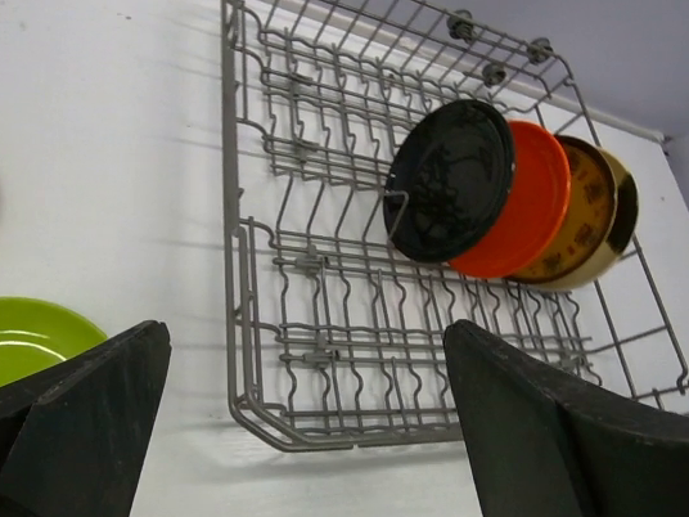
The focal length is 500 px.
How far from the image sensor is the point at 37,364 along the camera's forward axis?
307mm

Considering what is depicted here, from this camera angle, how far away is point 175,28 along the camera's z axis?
488 millimetres

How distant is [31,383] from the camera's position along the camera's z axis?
9.3cm

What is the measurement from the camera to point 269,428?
359 millimetres

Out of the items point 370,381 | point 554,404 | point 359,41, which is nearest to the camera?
point 554,404

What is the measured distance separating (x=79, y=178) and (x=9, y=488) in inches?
13.90

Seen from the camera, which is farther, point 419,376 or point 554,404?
point 419,376

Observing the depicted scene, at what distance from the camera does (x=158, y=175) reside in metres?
0.410

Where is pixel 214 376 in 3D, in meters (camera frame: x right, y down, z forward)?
(-0.095, 0.085, 0.359)

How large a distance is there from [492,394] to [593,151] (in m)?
0.427

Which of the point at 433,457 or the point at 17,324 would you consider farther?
the point at 433,457

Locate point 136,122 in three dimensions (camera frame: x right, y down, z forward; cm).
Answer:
(-17.6, -11.5, 42.2)

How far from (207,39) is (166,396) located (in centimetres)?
35.4

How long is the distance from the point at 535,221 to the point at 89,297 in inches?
14.17

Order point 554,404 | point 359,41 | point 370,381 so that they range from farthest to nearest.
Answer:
point 359,41 > point 370,381 > point 554,404

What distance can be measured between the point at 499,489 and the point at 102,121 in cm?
41.3

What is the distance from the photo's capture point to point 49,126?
0.385 m

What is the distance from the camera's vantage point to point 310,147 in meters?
0.487

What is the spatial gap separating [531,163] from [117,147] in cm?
35.5

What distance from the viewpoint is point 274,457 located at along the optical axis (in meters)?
0.354

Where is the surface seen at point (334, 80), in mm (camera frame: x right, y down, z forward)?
(-11, -194, 555)

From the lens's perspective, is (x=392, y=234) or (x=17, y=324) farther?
(x=392, y=234)

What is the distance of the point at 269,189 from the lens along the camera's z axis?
1.484 feet
